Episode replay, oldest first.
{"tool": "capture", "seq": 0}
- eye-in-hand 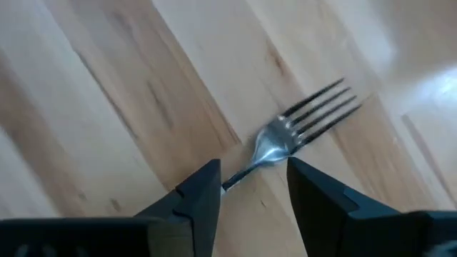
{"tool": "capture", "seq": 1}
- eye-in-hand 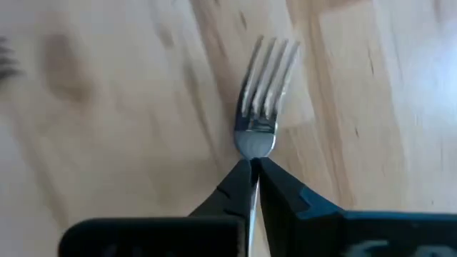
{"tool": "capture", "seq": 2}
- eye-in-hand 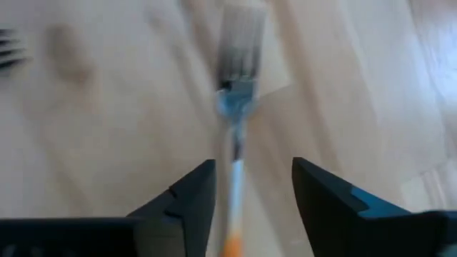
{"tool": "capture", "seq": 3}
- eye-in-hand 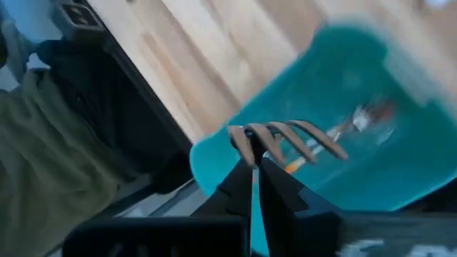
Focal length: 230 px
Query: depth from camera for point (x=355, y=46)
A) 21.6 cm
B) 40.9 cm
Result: A
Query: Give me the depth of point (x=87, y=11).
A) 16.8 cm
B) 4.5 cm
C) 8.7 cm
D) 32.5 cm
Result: D
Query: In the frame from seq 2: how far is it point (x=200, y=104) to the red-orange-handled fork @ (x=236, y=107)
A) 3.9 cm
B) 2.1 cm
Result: B
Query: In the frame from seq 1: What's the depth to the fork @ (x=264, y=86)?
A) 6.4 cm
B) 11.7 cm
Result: B
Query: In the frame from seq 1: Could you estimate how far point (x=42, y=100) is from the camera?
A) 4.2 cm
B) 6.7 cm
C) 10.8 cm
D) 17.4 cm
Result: C
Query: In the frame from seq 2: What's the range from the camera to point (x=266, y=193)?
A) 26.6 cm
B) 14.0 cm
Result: B
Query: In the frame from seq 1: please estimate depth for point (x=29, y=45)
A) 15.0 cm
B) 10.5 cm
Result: B
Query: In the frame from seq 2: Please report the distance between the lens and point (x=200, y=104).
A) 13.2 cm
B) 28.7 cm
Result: A
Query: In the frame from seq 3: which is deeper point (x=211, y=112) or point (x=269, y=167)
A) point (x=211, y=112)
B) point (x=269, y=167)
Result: A
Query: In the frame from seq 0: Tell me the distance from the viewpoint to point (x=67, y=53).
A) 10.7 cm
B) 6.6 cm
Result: A
